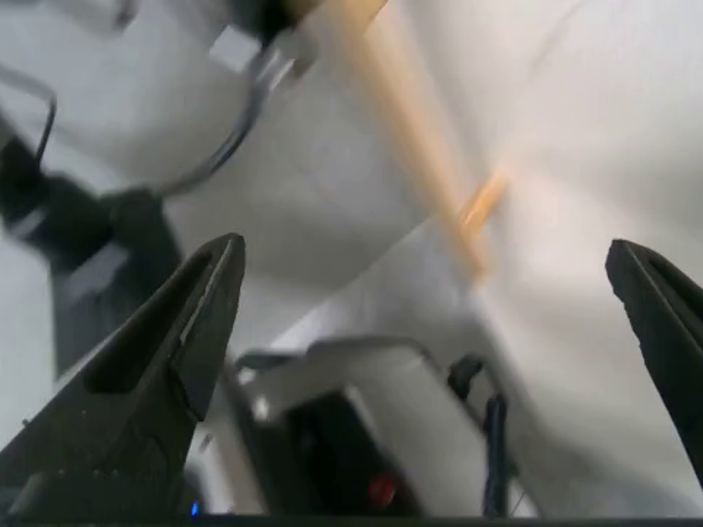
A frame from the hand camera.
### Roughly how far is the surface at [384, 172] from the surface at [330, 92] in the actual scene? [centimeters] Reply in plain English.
The distance separating the surface at [384, 172] and the surface at [330, 92] is roughly 18.0 cm.

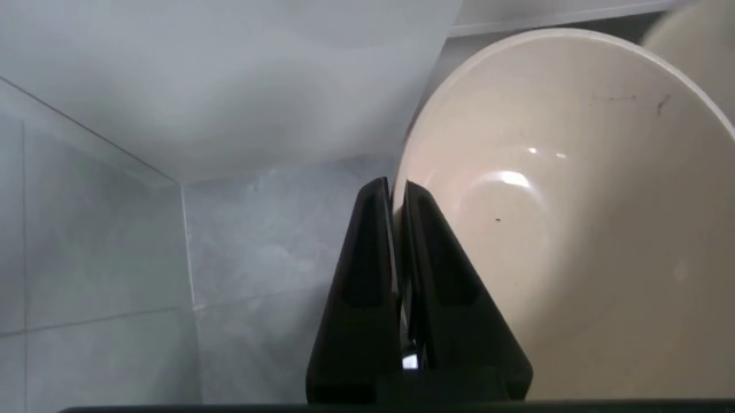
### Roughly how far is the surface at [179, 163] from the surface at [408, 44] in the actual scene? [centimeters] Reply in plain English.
The distance separating the surface at [179, 163] and the surface at [408, 44] is roughly 37.5 cm.

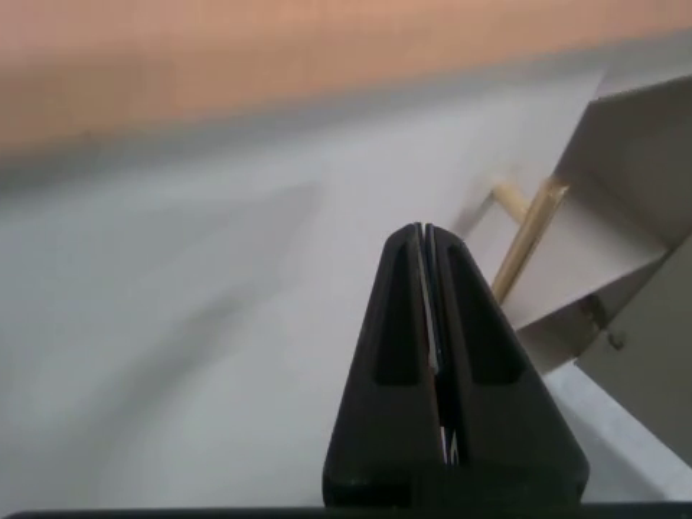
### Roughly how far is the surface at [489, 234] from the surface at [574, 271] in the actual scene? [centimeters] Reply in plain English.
The distance separating the surface at [489, 234] and the surface at [574, 271] is roughly 31.8 cm.

